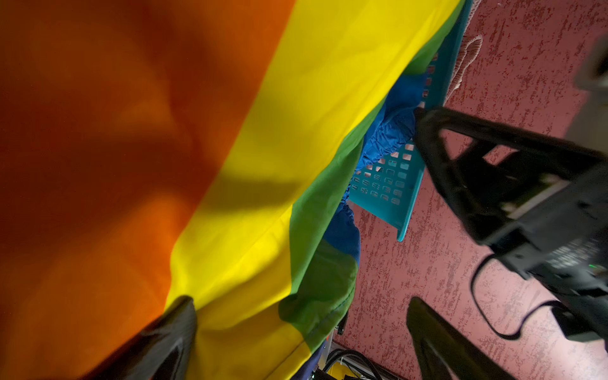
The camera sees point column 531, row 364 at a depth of 53.0 cm.
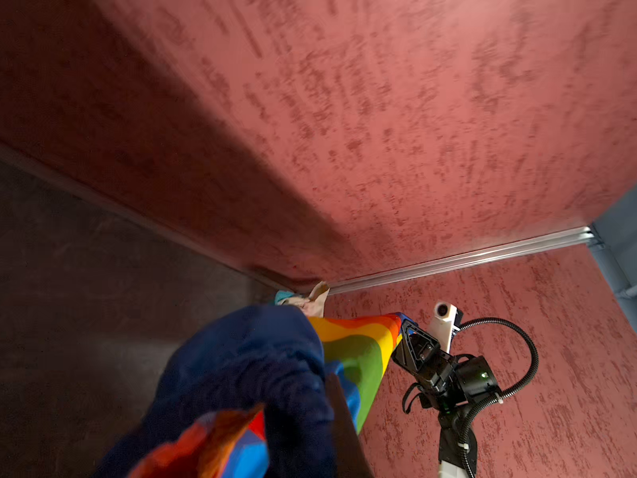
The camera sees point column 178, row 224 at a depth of 59.2 cm.
